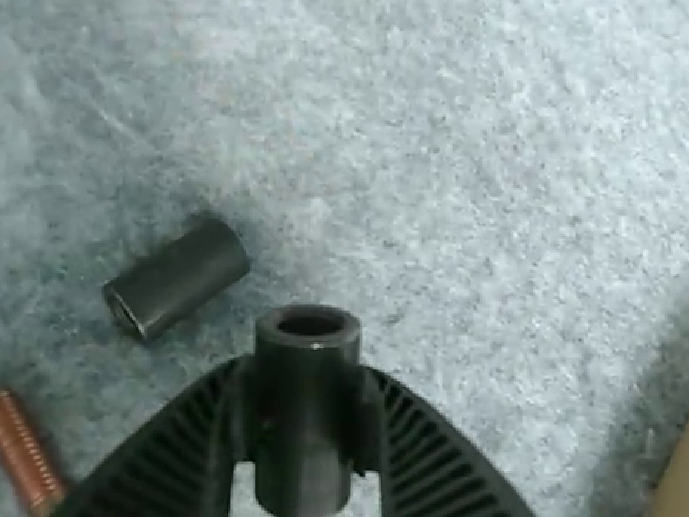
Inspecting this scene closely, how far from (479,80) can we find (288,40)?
71mm

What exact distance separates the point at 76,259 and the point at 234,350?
46mm

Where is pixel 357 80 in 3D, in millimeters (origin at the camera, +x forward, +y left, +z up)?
(220, -4, 59)

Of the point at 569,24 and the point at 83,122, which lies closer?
the point at 83,122

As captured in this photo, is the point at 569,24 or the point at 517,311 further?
the point at 569,24

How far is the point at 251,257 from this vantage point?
0.609ft

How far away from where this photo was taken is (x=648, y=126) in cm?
26.5

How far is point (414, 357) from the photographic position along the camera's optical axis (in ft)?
0.634

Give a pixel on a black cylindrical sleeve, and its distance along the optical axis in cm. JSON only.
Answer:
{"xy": [307, 412], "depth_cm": 11.8}

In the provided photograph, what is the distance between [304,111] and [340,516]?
118 millimetres

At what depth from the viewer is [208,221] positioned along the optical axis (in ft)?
0.578

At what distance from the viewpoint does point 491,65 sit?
0.803ft

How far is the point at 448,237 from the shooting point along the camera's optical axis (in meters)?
0.212

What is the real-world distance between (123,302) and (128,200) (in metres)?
0.034

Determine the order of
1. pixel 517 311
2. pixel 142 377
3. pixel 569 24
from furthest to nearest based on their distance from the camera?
pixel 569 24 → pixel 517 311 → pixel 142 377

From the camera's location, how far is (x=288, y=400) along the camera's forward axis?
0.388ft

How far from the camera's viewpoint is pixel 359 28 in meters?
0.228

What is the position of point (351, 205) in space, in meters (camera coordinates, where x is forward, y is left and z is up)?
(0.203, -0.002, 0.016)
